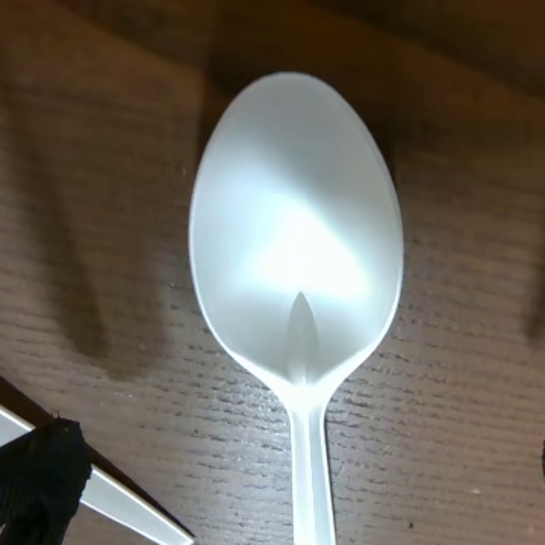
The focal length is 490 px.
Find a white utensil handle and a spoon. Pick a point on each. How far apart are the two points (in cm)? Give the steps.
White utensil handle: pixel (317, 515), depth ≈ 13.1 cm
Spoon: pixel (294, 226), depth ≈ 8.2 cm
Offset in the image plane ≈ 7.3 cm
Depth offset = 13.1 - 8.2 = 4.9 cm
Straight-line distance = √(offset in the image plane² + depth offset²) = √(7.3² + 4.9²) = 8.8 cm
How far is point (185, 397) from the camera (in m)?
0.11
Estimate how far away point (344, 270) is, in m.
0.09
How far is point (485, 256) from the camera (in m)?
0.10
